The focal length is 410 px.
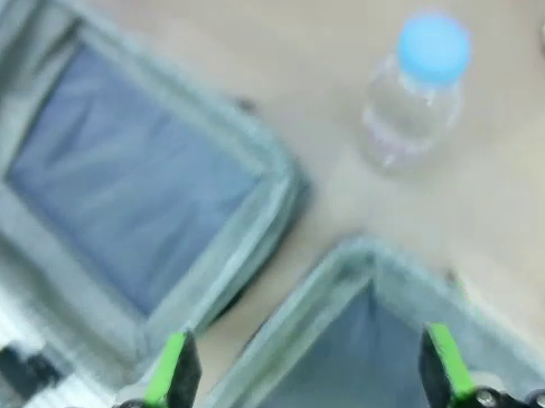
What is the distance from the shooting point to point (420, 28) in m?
0.16

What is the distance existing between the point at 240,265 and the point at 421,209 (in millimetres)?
162

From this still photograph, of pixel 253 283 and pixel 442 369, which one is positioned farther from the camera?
pixel 253 283

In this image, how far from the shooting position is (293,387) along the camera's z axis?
30.7 cm

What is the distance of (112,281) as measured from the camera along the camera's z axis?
0.34 m

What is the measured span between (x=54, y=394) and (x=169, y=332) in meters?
0.35

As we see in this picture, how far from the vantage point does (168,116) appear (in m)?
0.34

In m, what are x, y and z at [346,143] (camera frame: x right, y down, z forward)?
(0.059, -0.049, 0.322)

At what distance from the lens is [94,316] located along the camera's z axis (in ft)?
1.07

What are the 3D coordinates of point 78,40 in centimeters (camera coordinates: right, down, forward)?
(-19.1, -16.1, 34.6)

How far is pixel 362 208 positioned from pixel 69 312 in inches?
10.34

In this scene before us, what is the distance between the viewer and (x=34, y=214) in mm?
348

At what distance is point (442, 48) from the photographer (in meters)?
0.15

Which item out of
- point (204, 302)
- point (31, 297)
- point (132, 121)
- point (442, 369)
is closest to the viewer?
point (442, 369)

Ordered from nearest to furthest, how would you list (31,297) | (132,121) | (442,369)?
1. (442,369)
2. (31,297)
3. (132,121)

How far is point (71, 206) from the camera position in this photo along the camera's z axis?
0.35 meters

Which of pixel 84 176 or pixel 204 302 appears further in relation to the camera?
pixel 84 176

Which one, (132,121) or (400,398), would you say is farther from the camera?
(132,121)

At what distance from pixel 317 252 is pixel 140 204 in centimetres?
15.5

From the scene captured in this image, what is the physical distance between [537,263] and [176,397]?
314 millimetres

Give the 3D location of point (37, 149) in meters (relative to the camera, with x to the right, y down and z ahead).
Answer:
(-0.234, -0.056, 0.355)

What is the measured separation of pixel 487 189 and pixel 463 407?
26.2cm

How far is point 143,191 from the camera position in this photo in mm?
338
